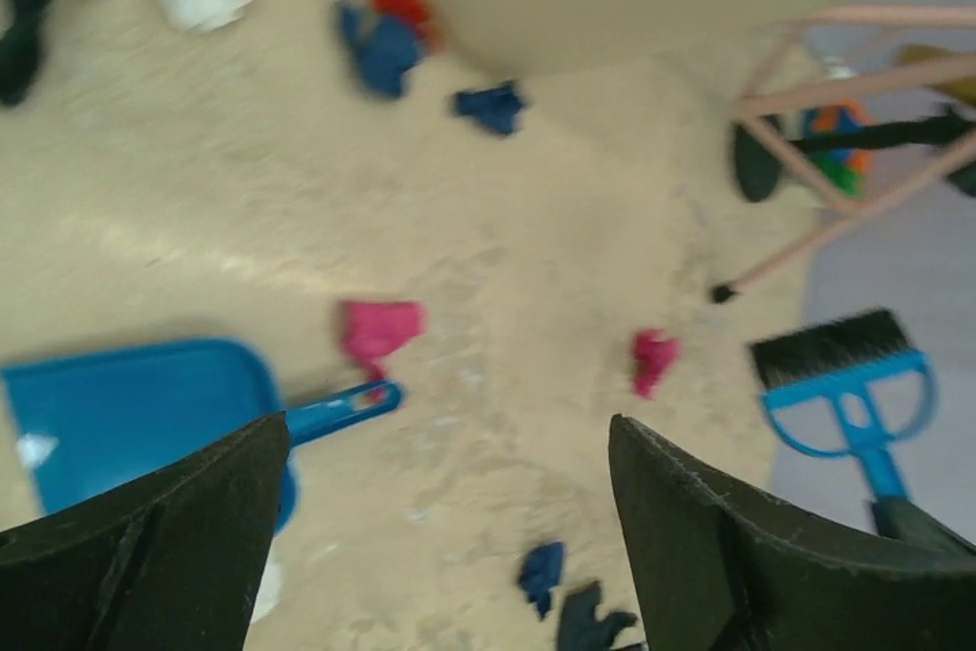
Give me the fingertip distance to the blue brush seen at (819, 362).
Options: 16 centimetres | 29 centimetres
29 centimetres
Operator check: the blue dustpan seen at (117, 410) left or right of TCP?
Options: left | right
left
How much reach is still needed along the approach axis to get level with the blue dustpan seen at (117, 410)?
Options: 15 centimetres | 8 centimetres
8 centimetres
